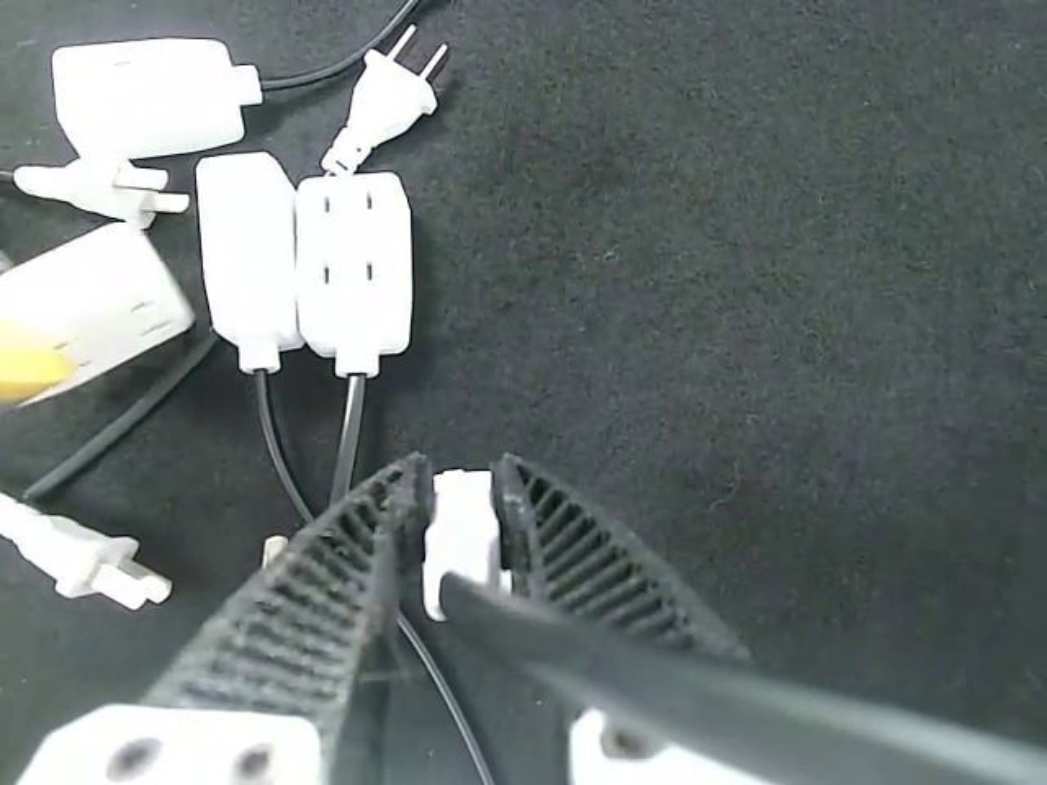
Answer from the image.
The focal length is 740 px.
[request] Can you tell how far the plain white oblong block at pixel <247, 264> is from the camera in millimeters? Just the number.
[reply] 193
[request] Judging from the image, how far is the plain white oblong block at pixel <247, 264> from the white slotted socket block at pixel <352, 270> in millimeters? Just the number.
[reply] 27
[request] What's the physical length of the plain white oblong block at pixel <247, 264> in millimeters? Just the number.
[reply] 57
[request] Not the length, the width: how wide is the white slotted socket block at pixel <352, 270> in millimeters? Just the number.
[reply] 31
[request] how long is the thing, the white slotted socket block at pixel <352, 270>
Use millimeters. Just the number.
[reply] 56
